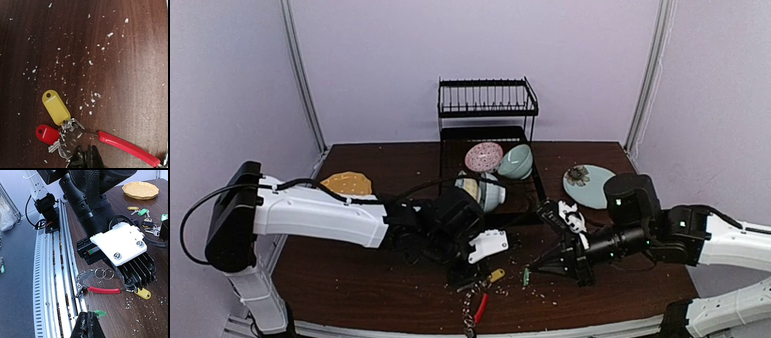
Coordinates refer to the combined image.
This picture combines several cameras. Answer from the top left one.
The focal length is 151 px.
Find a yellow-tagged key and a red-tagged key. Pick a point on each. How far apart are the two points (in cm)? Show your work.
Yellow-tagged key: pixel (56, 106), depth: about 17.6 cm
Red-tagged key: pixel (47, 134), depth: about 16.9 cm
Gap in the image plane: about 3.6 cm
Depth gap = 17.6 - 16.9 = 0.7 cm
Straight-line distance = sqrt(gap in the image plane^2 + depth gap^2) = sqrt(3.6^2 + 0.7^2) = 3.7 cm
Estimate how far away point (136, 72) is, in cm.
18.2
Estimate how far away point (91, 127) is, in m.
0.174
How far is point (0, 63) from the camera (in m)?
0.201
